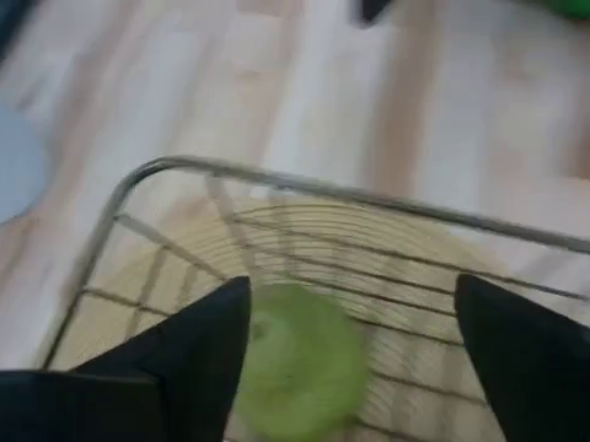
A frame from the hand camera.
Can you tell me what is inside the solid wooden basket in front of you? The basket isn't solid wood but made of metal wire, and there is a rounded green piece of produce in it.
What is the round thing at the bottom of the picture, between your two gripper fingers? It is a green fruit that looks like an apple or a pear.
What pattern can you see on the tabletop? The tabletop has a wood-like pattern of alternating pale and brownish streaks.
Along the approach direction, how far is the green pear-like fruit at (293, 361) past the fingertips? About 4.3 cm.
